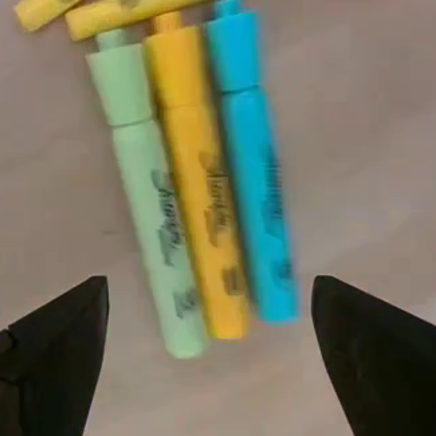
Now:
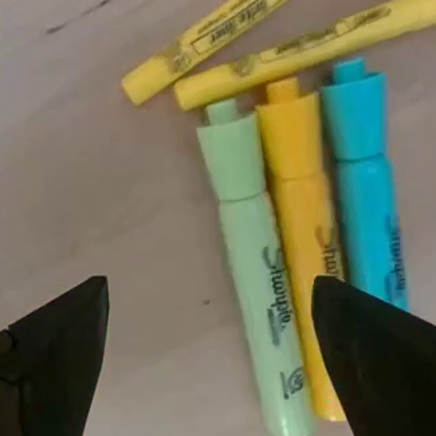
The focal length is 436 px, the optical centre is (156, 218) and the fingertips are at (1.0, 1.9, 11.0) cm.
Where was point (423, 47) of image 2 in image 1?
out of view
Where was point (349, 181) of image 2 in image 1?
[231, 112]
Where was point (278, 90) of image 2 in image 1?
[163, 22]
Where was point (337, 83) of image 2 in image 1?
[216, 19]
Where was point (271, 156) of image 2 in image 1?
[158, 85]
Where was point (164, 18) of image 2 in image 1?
out of view
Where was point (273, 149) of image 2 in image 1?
[159, 79]
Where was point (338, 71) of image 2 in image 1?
[218, 8]
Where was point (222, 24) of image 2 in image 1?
out of view
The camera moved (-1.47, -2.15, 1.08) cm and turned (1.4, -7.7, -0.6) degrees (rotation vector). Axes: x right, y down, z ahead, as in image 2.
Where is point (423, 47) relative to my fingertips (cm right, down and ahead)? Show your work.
Match in image 1: out of view, so can't triangulate
Estimated depth ≈ 13.9 cm
Right of the camera = (x − centre x) × depth / focal length = (423 − 156) × 13.9 / 436 = 8.5 cm
Down from the camera = (y − centre y) × depth / focal length = (47 − 218) × 13.9 / 436 = -5.5 cm
From the fingertips = (right, down, depth) − fingertips = (8.5, -5.5, 13.9) − (1.0, 1.9, 11.0) = (7.5, -7.4, 2.9) cm
Between the fingers? no
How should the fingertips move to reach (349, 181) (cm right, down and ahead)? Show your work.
Match in image 1: (231, 112)
Lens distortion: small
Without the rotation = (231, 112) rotated by (-1.4, 7.7, 0.6) degrees = (294, 121)
Shift in y = 121 − 181 = -60 px
Pixels from centre = 121 − 218 = -97 px
Depth = (focal length × move down − pixels from centre × move ahead) / shift = (436 × (-2.15) − (-97) × 1.08) / (-60) = (-937.4 − (-104.76)) / (-60) = -832.64 / (-60) = 13.9 cm
Right of the camera = (x − centre x) × depth / focal length = (349 − 156) × 13.9 / 436 = 6.2 cm
Down from the camera = (y − centre y) × depth / focal length = (181 − 218) × 13.9 / 436 = -1.2 cm
From the fingertips = (right, down, depth) − fingertips = (6.2, -1.2, 13.9) − (1.0, 1.9, 11.0) = (5.2, -3.1, 2.9) cm
Between the fingers? no
